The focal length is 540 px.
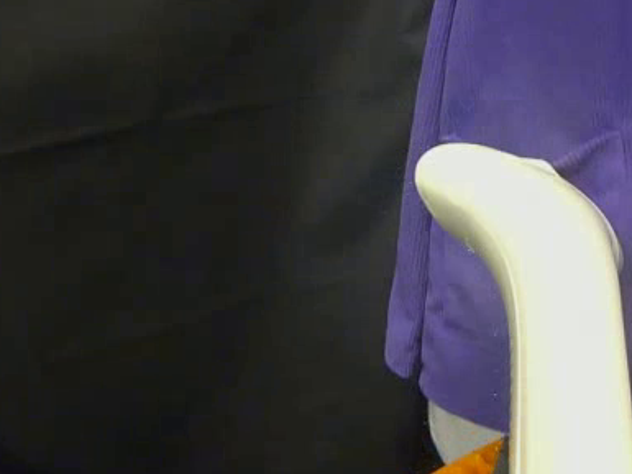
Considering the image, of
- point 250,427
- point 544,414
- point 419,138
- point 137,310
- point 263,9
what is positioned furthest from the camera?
point 250,427

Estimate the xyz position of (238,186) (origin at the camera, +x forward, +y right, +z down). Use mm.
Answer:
(821, -122, -84)

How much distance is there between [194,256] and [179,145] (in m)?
0.192

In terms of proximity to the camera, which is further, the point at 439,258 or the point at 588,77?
the point at 439,258

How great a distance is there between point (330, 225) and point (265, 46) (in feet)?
1.116

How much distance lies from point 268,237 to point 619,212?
2.214ft

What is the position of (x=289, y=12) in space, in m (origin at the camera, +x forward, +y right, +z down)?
(0.743, -0.068, -0.367)

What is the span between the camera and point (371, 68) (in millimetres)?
823

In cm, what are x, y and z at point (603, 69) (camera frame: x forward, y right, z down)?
(22.6, 13.6, -9.7)

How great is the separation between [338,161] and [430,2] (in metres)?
0.340

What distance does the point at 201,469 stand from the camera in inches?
38.61

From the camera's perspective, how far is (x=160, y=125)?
74.2 cm

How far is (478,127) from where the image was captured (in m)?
0.293

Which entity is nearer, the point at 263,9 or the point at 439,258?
the point at 439,258

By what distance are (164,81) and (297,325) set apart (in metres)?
0.501

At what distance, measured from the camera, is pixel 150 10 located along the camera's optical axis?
0.665m

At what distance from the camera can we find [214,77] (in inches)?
29.25

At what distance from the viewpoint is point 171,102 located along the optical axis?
734mm

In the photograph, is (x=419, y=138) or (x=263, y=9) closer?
(x=419, y=138)

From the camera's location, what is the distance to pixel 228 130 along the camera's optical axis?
0.783 meters

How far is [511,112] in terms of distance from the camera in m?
0.273

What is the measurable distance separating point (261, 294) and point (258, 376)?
0.182m

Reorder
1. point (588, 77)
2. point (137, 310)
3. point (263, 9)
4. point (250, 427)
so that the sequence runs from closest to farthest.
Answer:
point (588, 77)
point (263, 9)
point (137, 310)
point (250, 427)
